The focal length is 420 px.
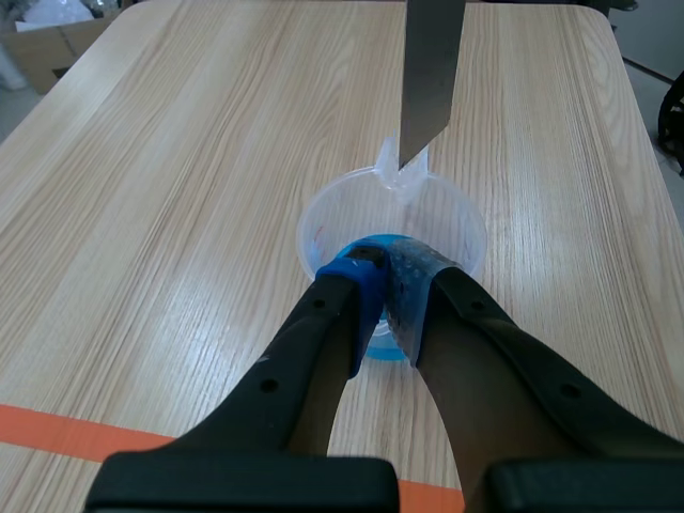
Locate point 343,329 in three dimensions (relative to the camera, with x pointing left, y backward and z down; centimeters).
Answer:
(0.0, -8.9, 1.4)

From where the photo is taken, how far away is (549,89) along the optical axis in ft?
1.331

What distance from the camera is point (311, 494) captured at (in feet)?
0.138

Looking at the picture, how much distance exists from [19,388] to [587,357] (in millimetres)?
358

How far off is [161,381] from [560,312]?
260 mm

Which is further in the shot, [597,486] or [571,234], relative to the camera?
[571,234]

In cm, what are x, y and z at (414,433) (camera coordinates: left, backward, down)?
(-3.9, -23.7, 9.6)

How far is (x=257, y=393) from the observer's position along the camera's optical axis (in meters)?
0.064

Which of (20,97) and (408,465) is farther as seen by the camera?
(20,97)

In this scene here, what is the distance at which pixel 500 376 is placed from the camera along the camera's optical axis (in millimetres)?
71

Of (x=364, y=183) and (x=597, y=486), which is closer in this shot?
(x=597, y=486)

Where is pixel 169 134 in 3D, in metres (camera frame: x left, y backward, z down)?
(0.171, -0.405, -0.126)

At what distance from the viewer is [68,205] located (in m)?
0.359

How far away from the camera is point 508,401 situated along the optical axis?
68 millimetres

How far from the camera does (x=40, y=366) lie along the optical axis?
0.275m

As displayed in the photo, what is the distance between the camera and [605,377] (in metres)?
0.248

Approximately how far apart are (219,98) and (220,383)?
30.5cm

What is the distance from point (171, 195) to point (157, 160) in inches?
2.01

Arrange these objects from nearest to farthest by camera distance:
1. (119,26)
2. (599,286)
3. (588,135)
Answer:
(599,286) < (588,135) < (119,26)

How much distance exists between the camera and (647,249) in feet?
0.970

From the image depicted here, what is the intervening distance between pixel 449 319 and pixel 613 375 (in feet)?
0.717

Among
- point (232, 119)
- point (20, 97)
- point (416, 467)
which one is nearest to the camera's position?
point (416, 467)
